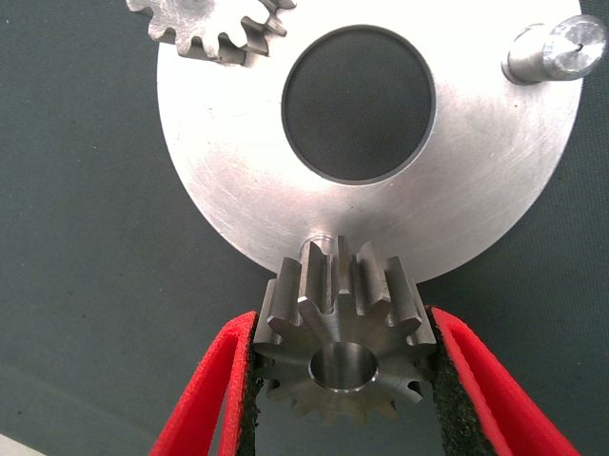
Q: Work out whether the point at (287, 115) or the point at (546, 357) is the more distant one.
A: The point at (546, 357)
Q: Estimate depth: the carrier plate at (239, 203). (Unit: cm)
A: 13.4 cm
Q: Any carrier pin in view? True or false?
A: True
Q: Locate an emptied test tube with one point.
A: No emptied test tube in view, so I can't say.
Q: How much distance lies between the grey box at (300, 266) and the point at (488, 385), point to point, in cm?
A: I can't spot any grey box.
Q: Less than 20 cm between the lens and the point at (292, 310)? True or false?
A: True
